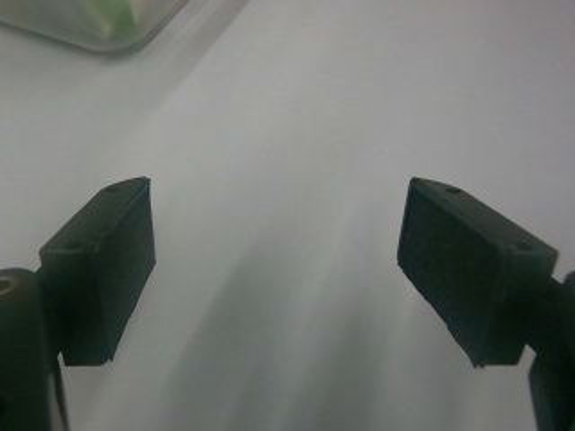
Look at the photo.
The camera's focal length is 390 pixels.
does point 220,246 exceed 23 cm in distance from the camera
no

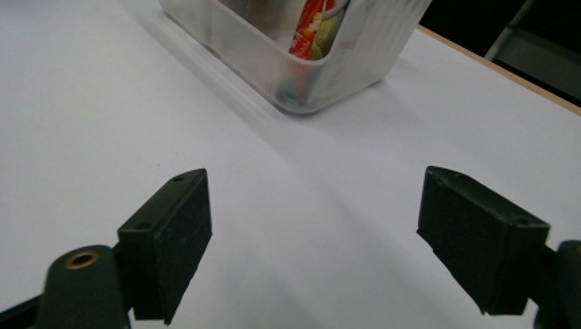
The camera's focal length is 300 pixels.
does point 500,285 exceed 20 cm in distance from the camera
no

